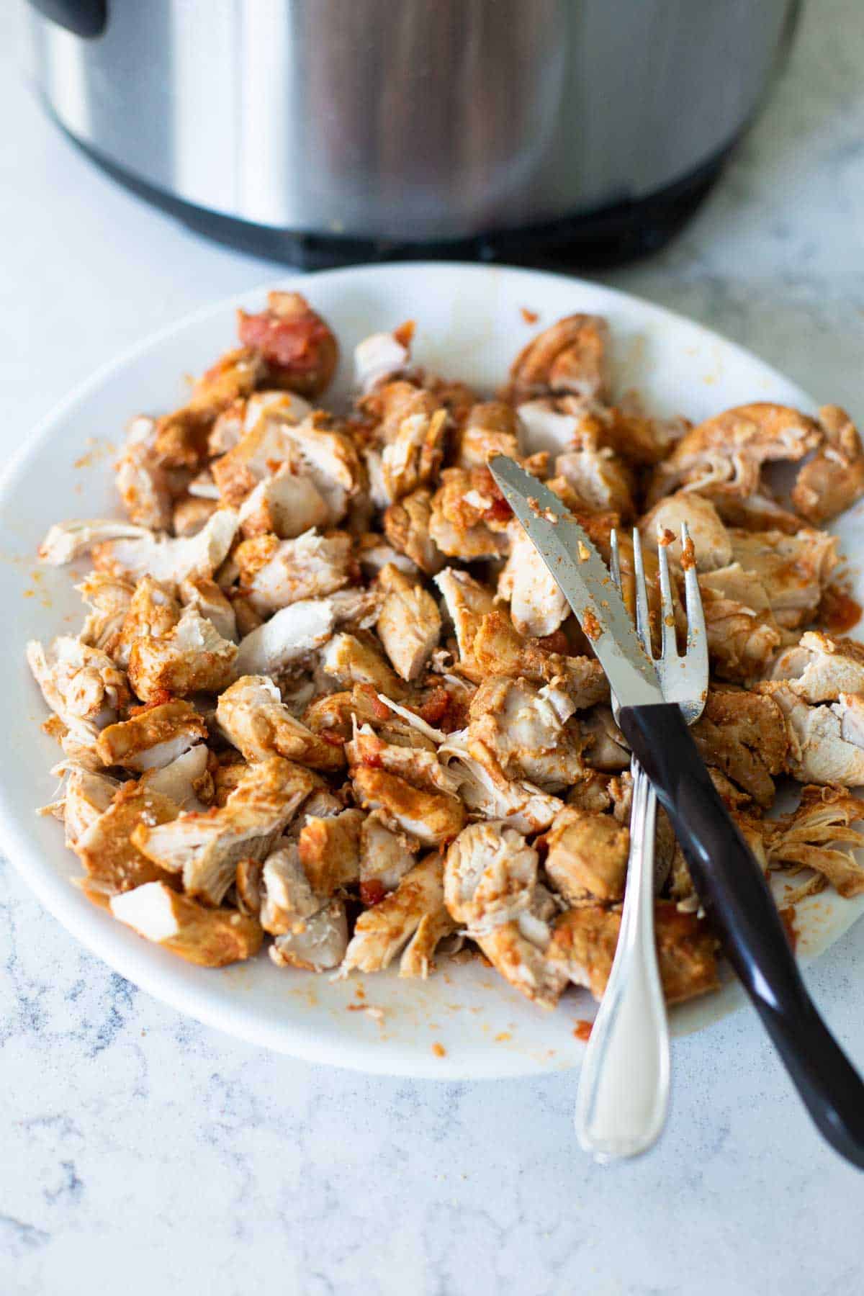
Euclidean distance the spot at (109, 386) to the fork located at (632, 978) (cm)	28.7
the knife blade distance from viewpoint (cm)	57.4
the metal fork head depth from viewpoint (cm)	56.2
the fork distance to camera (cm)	50.2
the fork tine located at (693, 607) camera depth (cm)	57.5
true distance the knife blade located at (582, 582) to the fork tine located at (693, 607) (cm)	3.4
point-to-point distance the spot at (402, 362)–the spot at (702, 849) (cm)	24.1
